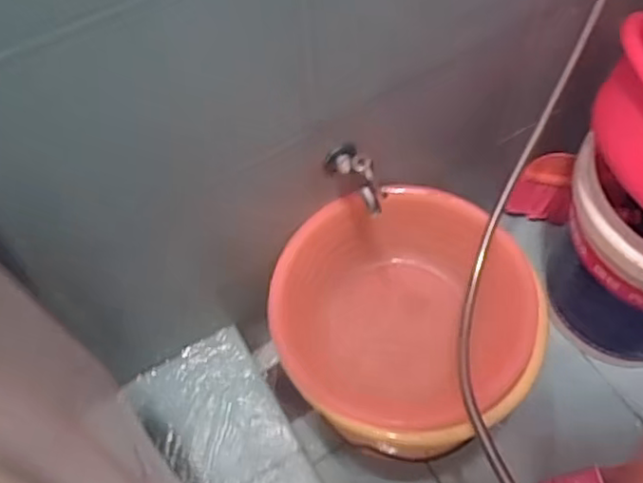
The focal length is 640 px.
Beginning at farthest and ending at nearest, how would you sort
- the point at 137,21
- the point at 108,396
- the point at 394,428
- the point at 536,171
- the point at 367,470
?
the point at 536,171, the point at 367,470, the point at 394,428, the point at 137,21, the point at 108,396

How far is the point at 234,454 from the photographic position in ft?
2.988

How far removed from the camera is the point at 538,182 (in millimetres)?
1139

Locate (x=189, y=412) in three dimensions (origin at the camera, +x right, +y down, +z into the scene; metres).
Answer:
(-0.191, 0.247, 0.930)

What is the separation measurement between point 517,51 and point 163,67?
1.598 ft

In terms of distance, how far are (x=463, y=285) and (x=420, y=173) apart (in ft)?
0.770

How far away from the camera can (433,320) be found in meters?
0.916

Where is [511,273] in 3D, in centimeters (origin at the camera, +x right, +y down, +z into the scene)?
(23.3, 3.9, 78.7)

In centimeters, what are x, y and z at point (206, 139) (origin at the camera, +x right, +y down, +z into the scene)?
(-13.0, -11.6, 72.8)

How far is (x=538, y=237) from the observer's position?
1.216 m

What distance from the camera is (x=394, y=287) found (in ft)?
3.040

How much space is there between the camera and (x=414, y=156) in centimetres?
103.2

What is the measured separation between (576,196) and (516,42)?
224 millimetres

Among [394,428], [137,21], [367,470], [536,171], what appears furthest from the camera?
[536,171]

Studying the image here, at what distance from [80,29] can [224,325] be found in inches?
20.45

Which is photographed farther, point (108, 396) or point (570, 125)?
point (570, 125)

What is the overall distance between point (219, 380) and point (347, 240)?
0.287 m

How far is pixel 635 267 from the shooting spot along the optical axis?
82.1 centimetres

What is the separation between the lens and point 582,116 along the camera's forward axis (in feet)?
3.401

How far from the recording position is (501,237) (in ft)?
2.700

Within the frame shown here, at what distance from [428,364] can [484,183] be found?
362 millimetres

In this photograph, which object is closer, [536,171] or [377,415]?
[377,415]
